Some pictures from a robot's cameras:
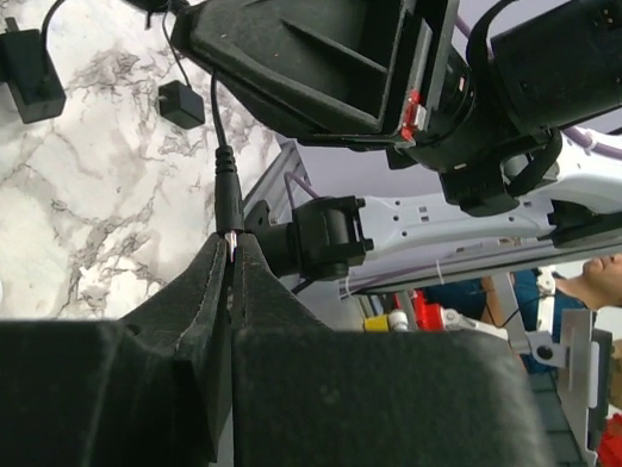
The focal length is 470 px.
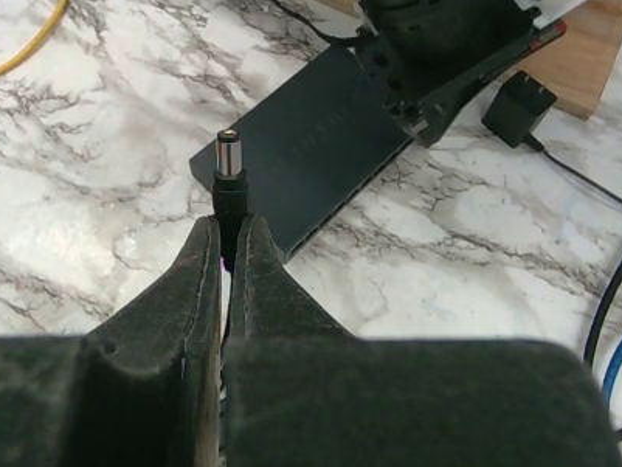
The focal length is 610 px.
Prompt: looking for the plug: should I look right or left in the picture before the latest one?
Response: left

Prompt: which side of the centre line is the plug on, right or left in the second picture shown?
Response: right

